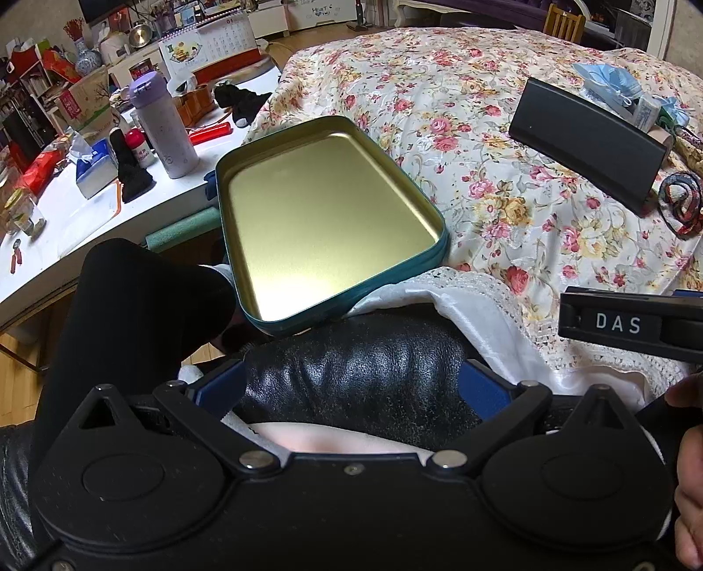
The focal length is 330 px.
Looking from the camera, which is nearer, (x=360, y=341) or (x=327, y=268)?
(x=360, y=341)

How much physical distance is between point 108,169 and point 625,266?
0.81 m

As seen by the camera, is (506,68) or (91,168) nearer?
(506,68)

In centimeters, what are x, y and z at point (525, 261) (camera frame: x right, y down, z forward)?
(14.2, -2.1, 24.6)

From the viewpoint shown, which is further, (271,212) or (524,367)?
(271,212)

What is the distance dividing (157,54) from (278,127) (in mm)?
2329

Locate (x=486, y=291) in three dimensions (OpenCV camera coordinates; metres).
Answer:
(0.097, 0.004, 0.228)

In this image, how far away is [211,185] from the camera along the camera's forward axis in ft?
1.47

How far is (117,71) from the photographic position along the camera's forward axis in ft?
5.18

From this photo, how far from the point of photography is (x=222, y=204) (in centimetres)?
36.7

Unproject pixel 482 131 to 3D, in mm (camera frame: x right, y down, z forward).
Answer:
(138, -169, 309)

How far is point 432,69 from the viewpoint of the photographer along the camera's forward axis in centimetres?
41.0

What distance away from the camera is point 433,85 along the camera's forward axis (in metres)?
0.38

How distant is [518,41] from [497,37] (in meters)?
0.06

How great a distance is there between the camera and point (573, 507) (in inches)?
1.47

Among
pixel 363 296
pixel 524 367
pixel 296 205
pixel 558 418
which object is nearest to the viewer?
pixel 558 418

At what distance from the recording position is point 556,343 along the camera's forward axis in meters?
0.21

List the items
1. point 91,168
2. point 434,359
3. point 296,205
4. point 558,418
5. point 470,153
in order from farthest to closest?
point 91,168, point 296,205, point 470,153, point 434,359, point 558,418

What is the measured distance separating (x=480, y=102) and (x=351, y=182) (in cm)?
19.5

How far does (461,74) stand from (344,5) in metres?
2.53

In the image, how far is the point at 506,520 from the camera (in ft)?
0.13

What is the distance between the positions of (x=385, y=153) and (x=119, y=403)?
36.8cm

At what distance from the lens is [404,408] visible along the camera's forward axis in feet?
0.68
